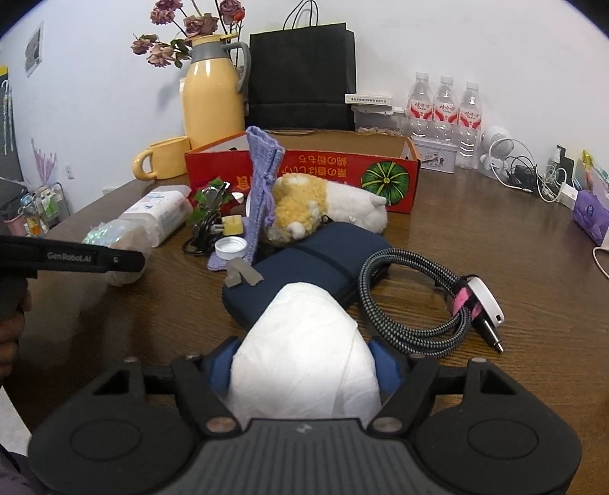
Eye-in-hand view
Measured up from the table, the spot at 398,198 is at 2 centimetres.
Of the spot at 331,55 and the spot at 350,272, the spot at 350,272 is lower.
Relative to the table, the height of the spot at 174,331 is 0 centimetres.
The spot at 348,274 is 3 centimetres above the table.
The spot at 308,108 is 11 centimetres above the table.
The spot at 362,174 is 5 centimetres above the table.
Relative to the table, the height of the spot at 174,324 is 0 centimetres.
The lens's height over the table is 14 centimetres.
